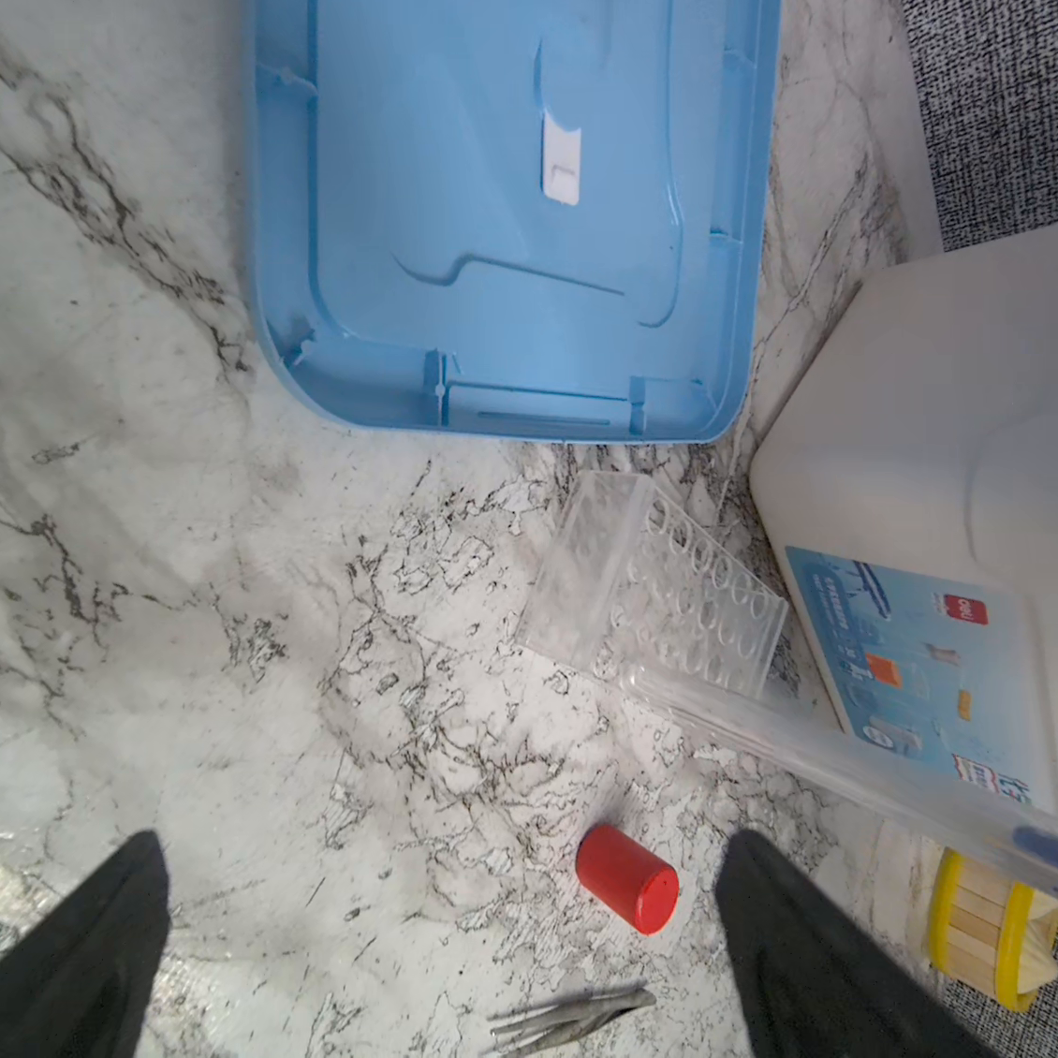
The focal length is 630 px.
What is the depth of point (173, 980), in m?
0.192
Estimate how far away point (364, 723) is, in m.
0.222
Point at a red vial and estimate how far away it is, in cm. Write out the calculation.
Pixel: (630, 878)
Edges: (605, 904), (648, 850)
Span in pixels = √((648 - 605)² + (904 - 850)²) = 69 px
Actual span ≈ 2.9 cm
Depth = focal length · actual span / span in pixels = 630 · 2.9 / 69 = 26.5 cm
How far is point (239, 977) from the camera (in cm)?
20.4
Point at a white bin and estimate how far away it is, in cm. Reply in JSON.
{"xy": [974, 422], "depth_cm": 26.5}
